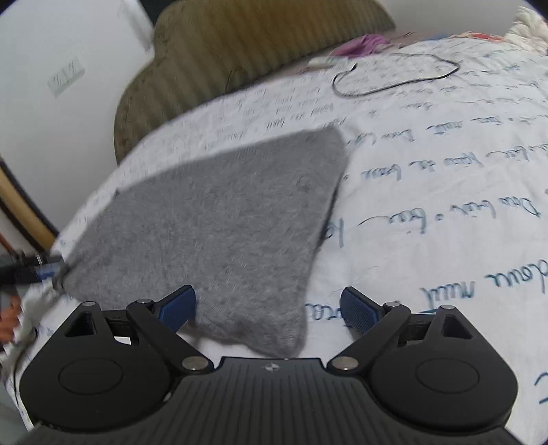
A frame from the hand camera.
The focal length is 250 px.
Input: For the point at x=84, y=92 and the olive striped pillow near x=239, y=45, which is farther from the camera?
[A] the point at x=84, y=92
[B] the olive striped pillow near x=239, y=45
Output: B
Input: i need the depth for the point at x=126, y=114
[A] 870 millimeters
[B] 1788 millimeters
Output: A
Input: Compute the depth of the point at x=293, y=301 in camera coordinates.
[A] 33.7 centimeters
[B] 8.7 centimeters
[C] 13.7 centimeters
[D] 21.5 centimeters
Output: C
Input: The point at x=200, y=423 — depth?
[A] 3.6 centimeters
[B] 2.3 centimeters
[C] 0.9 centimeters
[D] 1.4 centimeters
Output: A
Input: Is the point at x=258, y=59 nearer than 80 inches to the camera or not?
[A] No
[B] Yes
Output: B
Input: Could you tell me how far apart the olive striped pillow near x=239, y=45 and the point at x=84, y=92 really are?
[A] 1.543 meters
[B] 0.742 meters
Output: B
